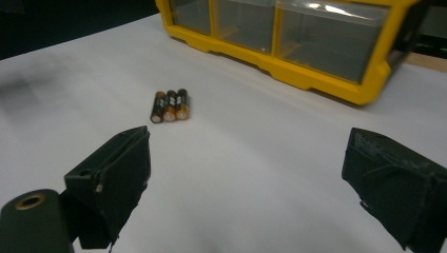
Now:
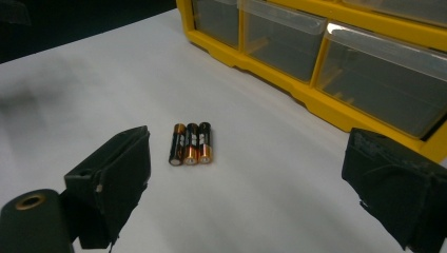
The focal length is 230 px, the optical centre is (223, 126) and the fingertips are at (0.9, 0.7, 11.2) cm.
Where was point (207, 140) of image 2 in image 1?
[183, 101]
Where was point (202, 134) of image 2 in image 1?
[180, 96]
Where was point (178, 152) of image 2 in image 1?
[159, 110]
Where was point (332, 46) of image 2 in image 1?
[284, 16]
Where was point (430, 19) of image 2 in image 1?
out of view
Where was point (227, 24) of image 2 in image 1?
[202, 19]
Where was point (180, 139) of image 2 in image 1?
[160, 102]
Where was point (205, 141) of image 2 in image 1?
[182, 101]
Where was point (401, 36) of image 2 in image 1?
out of view
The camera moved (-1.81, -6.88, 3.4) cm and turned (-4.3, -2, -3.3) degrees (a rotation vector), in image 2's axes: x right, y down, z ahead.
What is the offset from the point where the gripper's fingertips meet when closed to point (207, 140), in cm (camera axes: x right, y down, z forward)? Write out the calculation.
Match in image 1: (183, 101)
Lens distortion: small
Corrected for the turn = (183, 101) rotated by (4.3, 2, 3.3) degrees = (193, 81)
Disparity in y = 81 - 140 = -59 px
Pixels from centre = 81 - 126 = -45 px
Depth = (focal length * move down - pixels from centre * move ahead) / disparity = (230 * (-6.88) - (-45) * 3.4) / (-59) = (-1582.4 - (-153)) / (-59) = -1429.4 / (-59) = 24.2 cm
Right of the camera = (x - centre x) * depth / focal length = (207 - 223) * 24.2 / 230 = -1.7 cm
Down from the camera = (y - centre y) * depth / focal length = (140 - 126) * 24.2 / 230 = 1.5 cm
Offset = (right, down, depth) - fingertips = (-1.7, 1.5, 24.2) - (0.9, 0.7, 11.2) = (-2.6, 0.8, 13.0) cm
Would closing now pinch that exact spot? no
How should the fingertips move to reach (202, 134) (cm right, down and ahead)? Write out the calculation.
Match in image 1: (180, 96)
Lens distortion: small
Corrected for the turn = (180, 96) rotated by (4.3, 2, 3.3) degrees = (190, 76)
Disparity in y = 76 - 134 = -58 px
Pixels from centre = 76 - 126 = -50 px
Depth = (focal length * move down - pixels from centre * move ahead) / disparity = (230 * (-6.88) - (-50) * 3.4) / (-58) = (-1582.4 - (-170)) / (-58) = -1412.4 / (-58) = 24.4 cm
Right of the camera = (x - centre x) * depth / focal length = (202 - 223) * 24.4 / 230 = -2.2 cm
Down from the camera = (y - centre y) * depth / focal length = (134 - 126) * 24.4 / 230 = 0.8 cm
Offset = (right, down, depth) - fingertips = (-2.2, 0.8, 24.4) - (0.9, 0.7, 11.2) = (-3.1, 0.1, 13.2) cm
Would closing now pinch that exact spot? no
